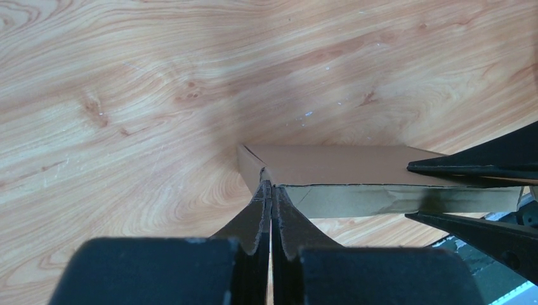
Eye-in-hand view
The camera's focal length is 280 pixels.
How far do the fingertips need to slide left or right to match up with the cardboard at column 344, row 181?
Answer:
Right by 0.044 m
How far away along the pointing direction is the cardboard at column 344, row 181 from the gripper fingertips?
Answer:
About 0.011 m
